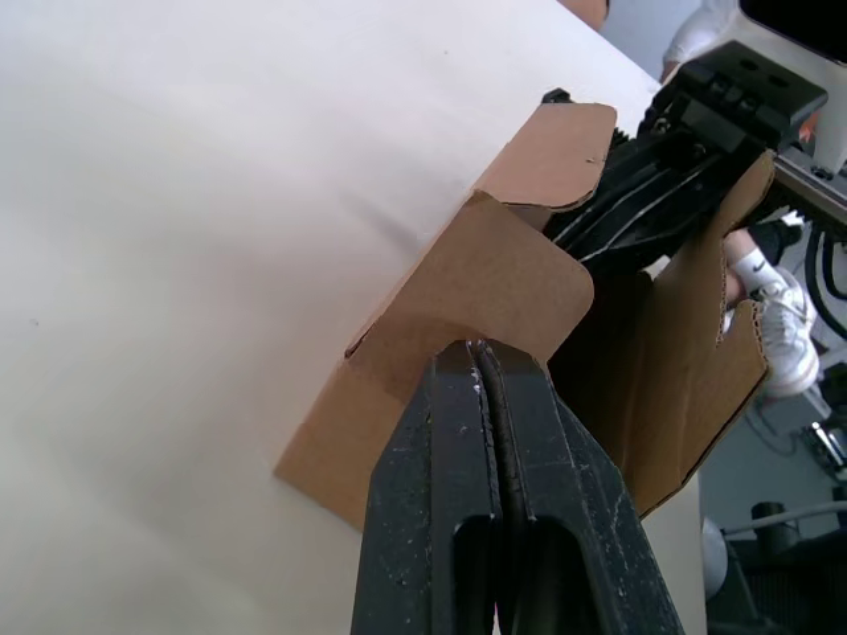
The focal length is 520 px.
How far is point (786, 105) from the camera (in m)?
0.140
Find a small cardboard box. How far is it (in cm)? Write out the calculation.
Location: (490, 278)
Edge pixels: (431, 245), (704, 457)
Size in the image = √((704 - 431)² + (457 - 245)²) = 346 px
Real size ≈ 6.5 cm
Depth = focal length × real size / size in the image = 520 × 6.5 / 346 = 9.8 cm
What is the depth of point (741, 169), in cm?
15.0
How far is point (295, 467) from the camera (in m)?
0.133
